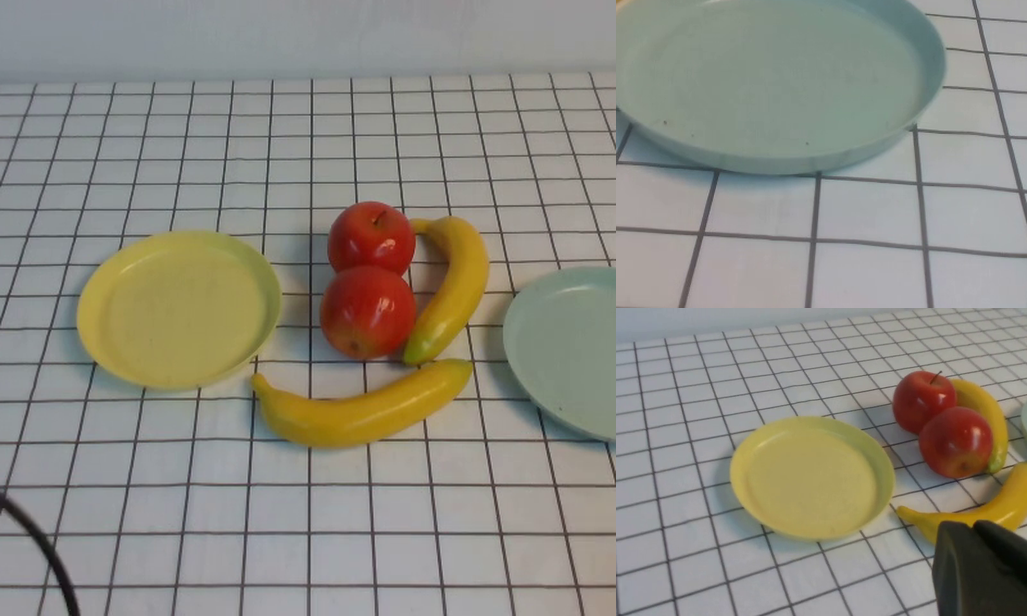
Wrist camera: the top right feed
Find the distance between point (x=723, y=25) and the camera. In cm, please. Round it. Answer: 41 cm
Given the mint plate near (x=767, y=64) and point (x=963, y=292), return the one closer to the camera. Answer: point (x=963, y=292)
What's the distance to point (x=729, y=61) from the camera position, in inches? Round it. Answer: 15 in
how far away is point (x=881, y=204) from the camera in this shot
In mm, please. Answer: 308 mm
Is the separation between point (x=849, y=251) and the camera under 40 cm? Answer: yes
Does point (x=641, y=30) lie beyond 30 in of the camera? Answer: no
